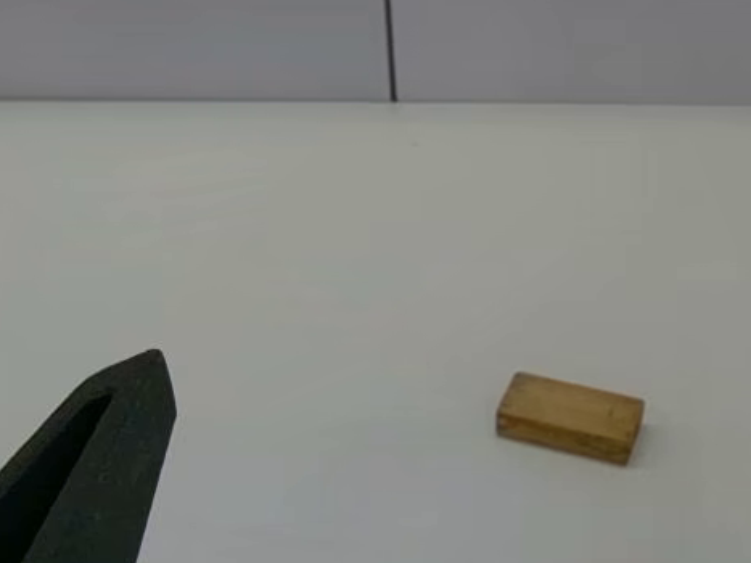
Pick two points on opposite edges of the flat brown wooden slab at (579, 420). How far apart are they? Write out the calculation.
Actual size ~ 6.0 cm
Endpoints: (499, 403), (639, 434)
Size in pixels = sqrt((639 - 499)**2 + (434 - 403)**2) = 143 px
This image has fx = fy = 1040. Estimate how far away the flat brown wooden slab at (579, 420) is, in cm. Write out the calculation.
Distance from the camera = focal length * actual size / size in pixels = 1040 * 6.0 / 143 = 43.6 cm
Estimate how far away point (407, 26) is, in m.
0.664
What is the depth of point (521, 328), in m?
0.499
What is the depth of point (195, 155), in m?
0.645
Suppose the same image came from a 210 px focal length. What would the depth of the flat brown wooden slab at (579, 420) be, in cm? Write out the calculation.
Distance from the camera = focal length * actual size / size in pixels = 210 * 6.0 / 143 = 8.8 cm
